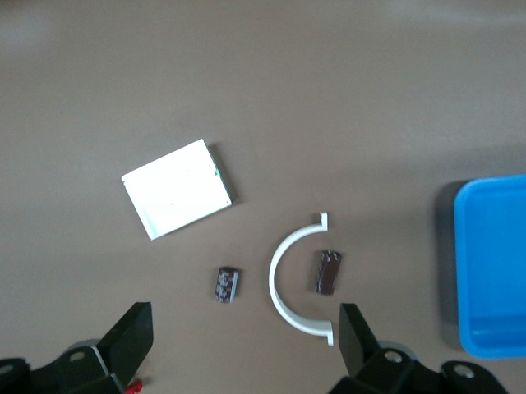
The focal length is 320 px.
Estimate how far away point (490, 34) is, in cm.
44.6
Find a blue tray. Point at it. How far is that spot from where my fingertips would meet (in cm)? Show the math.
Where the fingertips would meet: at (245, 320), depth ≈ 16.4 cm
Blue tray: at (490, 205), depth ≈ 46.6 cm
Forward = object depth − fingertip depth = 46.6 − 16.4 = 30.2 cm
Right of the fingertips ≈ 34.2 cm
Down from the fingertips ≈ -5.5 cm
Distance = √(forward² + right² + down²) = √(30.2² + 34.2² + (-5.5)²) = 46.0 cm
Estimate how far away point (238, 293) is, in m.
0.498
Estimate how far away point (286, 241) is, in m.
0.464
